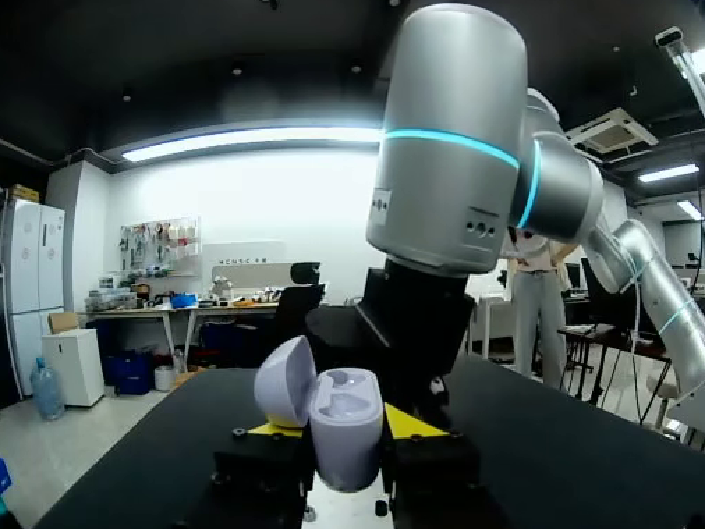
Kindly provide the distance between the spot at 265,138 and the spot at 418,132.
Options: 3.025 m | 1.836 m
3.025 m
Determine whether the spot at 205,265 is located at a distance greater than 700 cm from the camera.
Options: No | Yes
No
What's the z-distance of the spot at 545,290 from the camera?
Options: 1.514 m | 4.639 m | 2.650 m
1.514 m
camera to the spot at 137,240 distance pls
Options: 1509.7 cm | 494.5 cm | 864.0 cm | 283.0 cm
283.0 cm
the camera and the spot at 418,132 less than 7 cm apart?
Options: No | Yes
No
